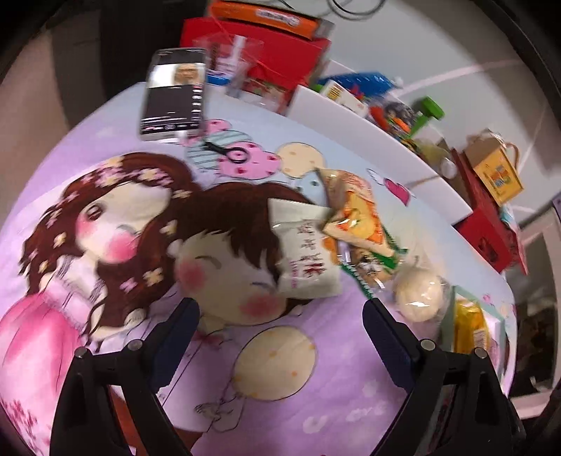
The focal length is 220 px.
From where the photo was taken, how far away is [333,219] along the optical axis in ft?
0.558

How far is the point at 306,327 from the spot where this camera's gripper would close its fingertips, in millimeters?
52

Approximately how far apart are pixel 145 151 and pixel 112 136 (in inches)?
2.40

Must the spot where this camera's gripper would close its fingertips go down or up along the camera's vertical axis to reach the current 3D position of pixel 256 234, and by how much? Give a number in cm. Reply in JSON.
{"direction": "up", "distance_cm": 4.1}

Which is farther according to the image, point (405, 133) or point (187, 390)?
point (405, 133)

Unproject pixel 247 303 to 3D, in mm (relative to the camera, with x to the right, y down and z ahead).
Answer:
(-24, 46, 155)

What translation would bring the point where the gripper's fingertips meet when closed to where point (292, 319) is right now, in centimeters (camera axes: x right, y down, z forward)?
(1.1, 2.6, 3.1)

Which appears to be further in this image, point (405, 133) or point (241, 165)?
point (405, 133)

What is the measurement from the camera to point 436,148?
1.248ft

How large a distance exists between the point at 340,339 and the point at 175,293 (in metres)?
0.138

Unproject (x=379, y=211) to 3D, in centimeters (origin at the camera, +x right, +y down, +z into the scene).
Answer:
(12.3, -3.7, 24.5)

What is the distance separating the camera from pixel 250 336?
14.5 cm

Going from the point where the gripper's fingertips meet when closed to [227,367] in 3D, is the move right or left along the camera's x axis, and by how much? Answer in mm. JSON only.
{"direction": "left", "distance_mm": 37}

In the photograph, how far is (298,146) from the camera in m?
0.247

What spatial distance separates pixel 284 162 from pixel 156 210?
145mm

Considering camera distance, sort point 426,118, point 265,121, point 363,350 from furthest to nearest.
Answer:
point 426,118, point 265,121, point 363,350

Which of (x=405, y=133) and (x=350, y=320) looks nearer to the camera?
(x=350, y=320)

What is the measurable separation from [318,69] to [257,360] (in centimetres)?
51.8

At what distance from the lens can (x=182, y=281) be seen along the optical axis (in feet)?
0.477

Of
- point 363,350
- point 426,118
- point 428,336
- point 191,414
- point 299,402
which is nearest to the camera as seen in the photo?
point 191,414

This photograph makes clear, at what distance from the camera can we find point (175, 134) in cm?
19.2

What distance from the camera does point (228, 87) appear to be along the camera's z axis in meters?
0.295

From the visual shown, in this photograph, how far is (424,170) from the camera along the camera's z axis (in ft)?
0.961

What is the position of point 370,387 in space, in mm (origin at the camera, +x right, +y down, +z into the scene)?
(85, 137, 155)

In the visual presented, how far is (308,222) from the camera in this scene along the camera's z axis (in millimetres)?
187

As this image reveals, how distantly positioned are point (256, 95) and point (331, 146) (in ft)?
0.820

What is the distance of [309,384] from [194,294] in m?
0.114
